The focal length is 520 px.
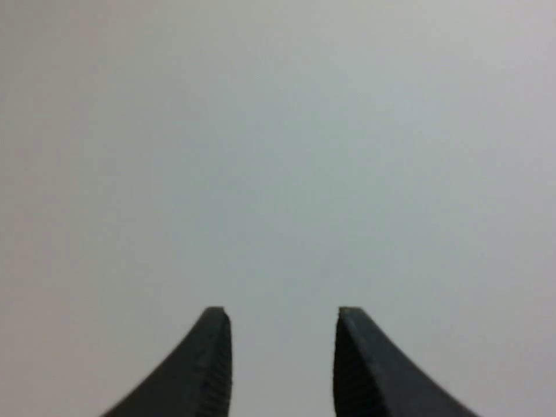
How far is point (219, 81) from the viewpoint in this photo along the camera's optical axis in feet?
1.101

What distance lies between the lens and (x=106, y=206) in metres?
0.326

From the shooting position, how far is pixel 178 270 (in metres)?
0.327

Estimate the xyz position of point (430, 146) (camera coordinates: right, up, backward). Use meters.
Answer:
(0.100, 0.041, -0.345)

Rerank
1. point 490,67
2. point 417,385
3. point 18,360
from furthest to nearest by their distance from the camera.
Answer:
point 490,67
point 18,360
point 417,385

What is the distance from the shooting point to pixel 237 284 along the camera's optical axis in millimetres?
329

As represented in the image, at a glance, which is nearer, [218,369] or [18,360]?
[218,369]

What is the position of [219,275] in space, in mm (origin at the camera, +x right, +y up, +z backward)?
(-37, -42, -329)

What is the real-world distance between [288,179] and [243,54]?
0.281 feet

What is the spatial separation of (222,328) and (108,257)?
240mm

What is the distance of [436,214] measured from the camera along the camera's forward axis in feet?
1.125

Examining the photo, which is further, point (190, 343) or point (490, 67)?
point (490, 67)

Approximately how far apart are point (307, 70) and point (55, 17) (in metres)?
0.162

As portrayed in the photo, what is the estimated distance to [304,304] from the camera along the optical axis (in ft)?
1.090

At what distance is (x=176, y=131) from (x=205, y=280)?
0.314 feet

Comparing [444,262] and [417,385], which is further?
[444,262]

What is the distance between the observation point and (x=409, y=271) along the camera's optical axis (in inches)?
13.36

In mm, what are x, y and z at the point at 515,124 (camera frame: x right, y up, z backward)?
(158, 56, -350)

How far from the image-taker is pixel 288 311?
0.331 m

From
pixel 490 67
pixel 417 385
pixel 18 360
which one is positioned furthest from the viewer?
pixel 490 67

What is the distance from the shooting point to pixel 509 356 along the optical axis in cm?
34.2

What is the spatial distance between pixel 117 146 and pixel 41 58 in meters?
0.071

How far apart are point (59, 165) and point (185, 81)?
94mm
